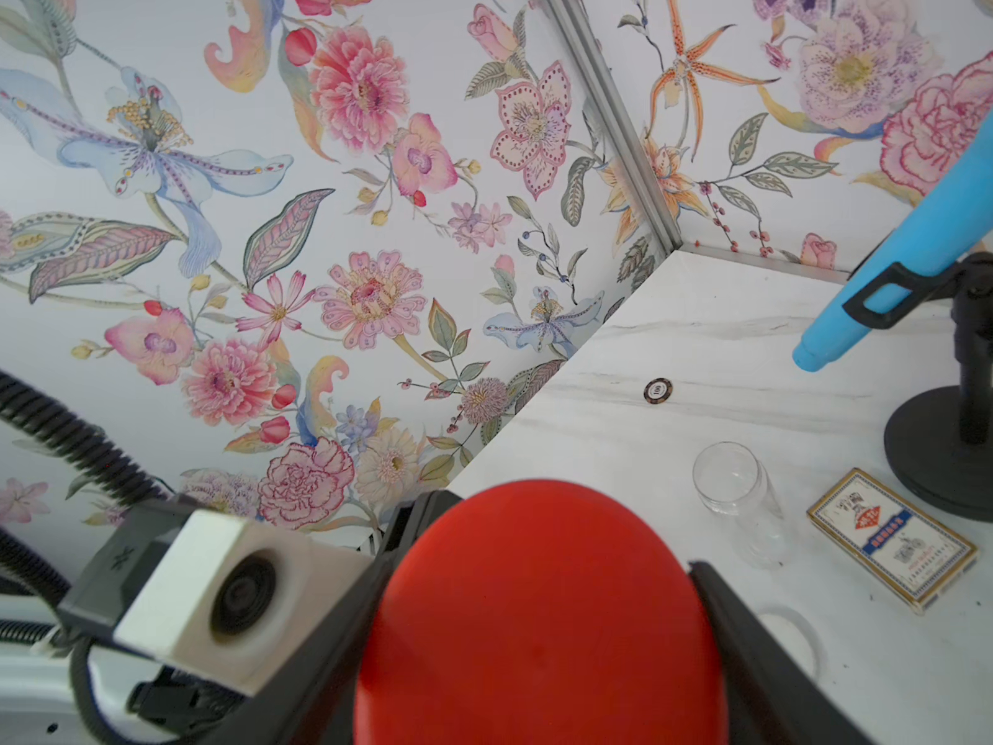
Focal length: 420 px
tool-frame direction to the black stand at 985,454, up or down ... down
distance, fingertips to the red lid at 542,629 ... 0.9 in
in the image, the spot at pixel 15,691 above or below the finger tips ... below
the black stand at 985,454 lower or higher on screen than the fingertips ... higher
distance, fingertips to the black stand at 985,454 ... 16.5 in
